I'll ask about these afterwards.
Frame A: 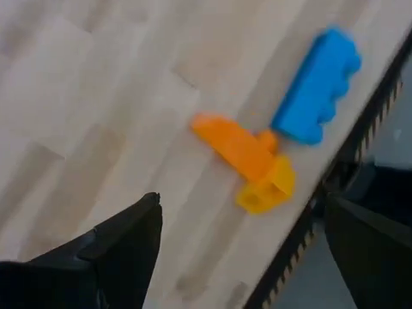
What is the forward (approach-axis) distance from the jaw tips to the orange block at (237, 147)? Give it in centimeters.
around 19.3 centimeters
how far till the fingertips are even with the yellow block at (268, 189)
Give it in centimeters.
around 17.6 centimeters
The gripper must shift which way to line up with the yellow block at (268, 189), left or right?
right
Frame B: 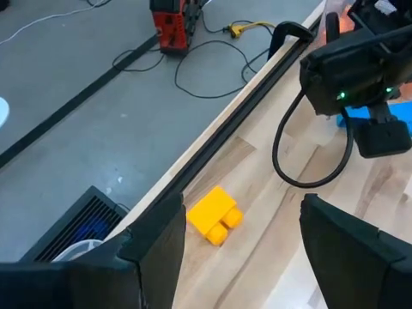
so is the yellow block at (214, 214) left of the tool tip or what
yep
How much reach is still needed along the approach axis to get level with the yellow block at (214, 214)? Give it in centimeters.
around 23.5 centimeters
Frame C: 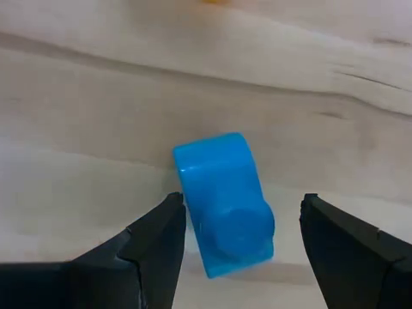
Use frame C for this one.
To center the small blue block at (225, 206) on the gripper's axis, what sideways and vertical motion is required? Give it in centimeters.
0.8 centimeters left, 0.1 centimeters down
